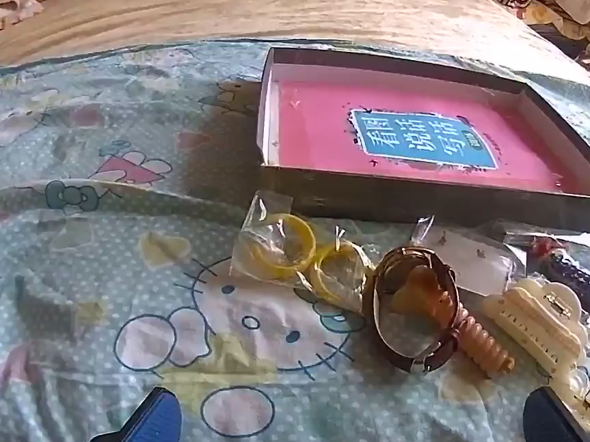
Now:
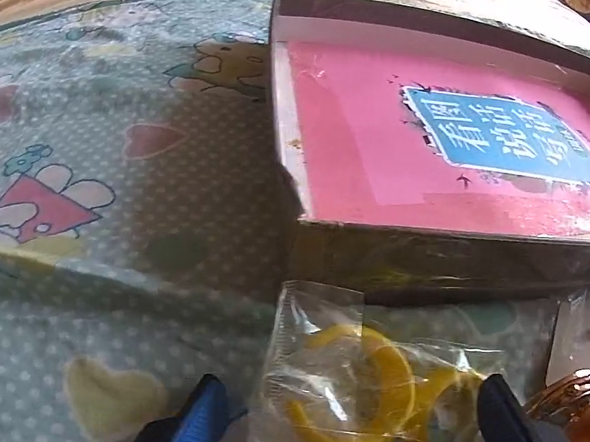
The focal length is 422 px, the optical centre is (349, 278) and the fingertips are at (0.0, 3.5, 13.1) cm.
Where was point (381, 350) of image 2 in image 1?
[298, 224]
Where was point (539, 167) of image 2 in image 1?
[435, 155]
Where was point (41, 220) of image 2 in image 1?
[128, 178]
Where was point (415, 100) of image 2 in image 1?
[357, 117]
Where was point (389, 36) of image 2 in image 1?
[350, 75]
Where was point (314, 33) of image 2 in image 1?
[297, 75]
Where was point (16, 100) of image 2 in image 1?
[101, 112]
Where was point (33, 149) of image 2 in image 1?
[117, 142]
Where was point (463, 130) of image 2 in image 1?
[384, 135]
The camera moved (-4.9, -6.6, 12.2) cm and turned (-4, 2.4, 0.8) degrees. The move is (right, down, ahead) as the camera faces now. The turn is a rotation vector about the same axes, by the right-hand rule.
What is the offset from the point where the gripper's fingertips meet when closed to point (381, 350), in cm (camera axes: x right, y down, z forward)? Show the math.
In image 1: (298, 224)
Lens distortion: small
Corrected for the turn = (298, 224) rotated by (4, -2.4, -0.8) degrees = (278, 194)
Disparity in y = 194 - 350 = -156 px
Pixels from centre = 194 - 278 = -84 px
Depth = (focal length * move down - pixels from centre * move ahead) / disparity = (422 * (-6.6) - (-84) * 12.2) / (-156) = (-2785.2 - (-1024.8)) / (-156) = -1760.4 / (-156) = 11.3 cm
Right of the camera = (x - centre x) * depth / focal length = (381 - 349) * 11.3 / 422 = 0.9 cm
Down from the camera = (y - centre y) * depth / focal length = (350 - 278) * 11.3 / 422 = 1.9 cm
Offset = (right, down, depth) - fingertips = (0.9, 1.9, 11.3) - (0.0, 3.5, 13.1) = (0.9, -1.6, -1.8) cm
Would the fingertips close on that exact spot? no
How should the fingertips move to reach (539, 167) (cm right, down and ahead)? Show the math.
In image 1: (435, 155)
Lens distortion: too large to triangulate
Depth by eye: about 21.1 cm
Right of the camera: about 10.5 cm
Down from the camera: about -6.2 cm
Offset = (right, down, depth) - fingertips = (10.5, -6.2, 21.1) - (0.0, 3.5, 13.1) = (10.5, -9.7, 8.0) cm
Would the fingertips close on that exact spot? no
